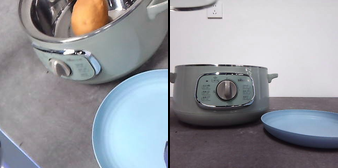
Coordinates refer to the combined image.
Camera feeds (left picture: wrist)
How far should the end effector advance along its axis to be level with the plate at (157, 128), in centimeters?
19.8cm
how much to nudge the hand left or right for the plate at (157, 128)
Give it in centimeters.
Right by 11.1cm
